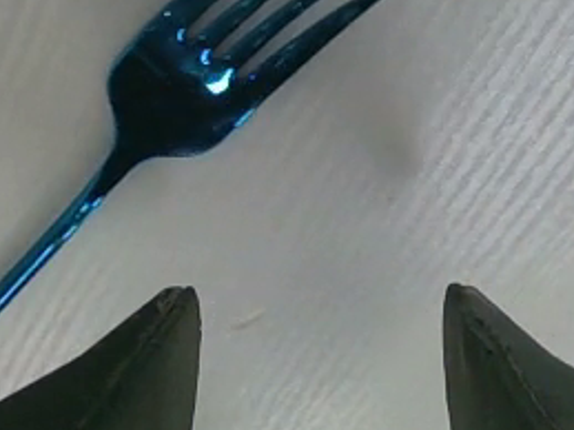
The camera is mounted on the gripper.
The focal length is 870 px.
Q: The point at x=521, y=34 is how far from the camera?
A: 15 cm.
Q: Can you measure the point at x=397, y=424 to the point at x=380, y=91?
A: 8 cm.
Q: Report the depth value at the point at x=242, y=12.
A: 15 cm.
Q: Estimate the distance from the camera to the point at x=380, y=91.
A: 15 cm.
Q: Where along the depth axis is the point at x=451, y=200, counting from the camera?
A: 17 cm.
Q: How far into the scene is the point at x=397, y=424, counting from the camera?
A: 20 cm.
